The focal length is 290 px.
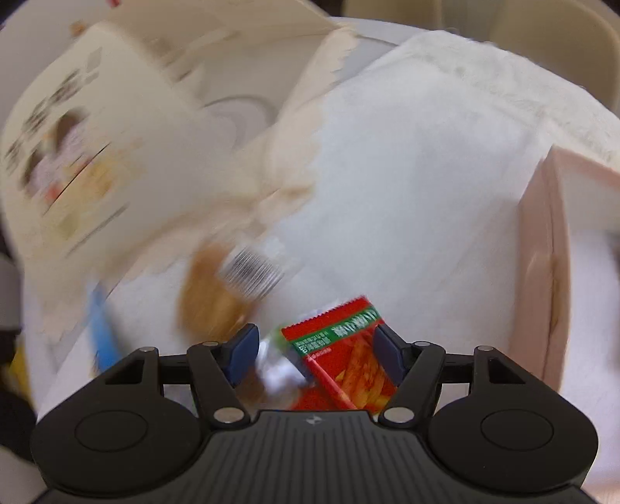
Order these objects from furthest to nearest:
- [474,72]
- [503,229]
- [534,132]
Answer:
[474,72]
[534,132]
[503,229]

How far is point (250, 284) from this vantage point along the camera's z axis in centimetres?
15.5

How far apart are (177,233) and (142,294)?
64 millimetres

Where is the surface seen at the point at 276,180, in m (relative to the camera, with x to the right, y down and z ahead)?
(-0.030, -0.064, 0.223)

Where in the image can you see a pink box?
(542,271)

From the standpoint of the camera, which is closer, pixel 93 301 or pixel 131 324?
pixel 93 301

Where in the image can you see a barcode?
(252, 271)

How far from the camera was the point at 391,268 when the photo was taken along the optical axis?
18.0 centimetres

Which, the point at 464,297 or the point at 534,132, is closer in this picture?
the point at 464,297

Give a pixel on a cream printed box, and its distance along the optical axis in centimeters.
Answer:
(97, 162), 19.8 centimeters

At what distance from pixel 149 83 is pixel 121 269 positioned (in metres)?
0.178

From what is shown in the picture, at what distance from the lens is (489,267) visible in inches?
6.42

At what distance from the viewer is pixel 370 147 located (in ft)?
0.750

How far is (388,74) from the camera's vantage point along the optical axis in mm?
273

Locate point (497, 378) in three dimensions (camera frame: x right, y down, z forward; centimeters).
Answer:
(5.4, 3.5, 6.7)

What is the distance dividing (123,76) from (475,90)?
13.73 inches

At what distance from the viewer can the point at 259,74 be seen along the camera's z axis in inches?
14.15

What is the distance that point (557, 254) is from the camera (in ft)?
0.382

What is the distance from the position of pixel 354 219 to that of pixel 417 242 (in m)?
0.048

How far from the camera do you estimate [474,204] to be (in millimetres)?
184
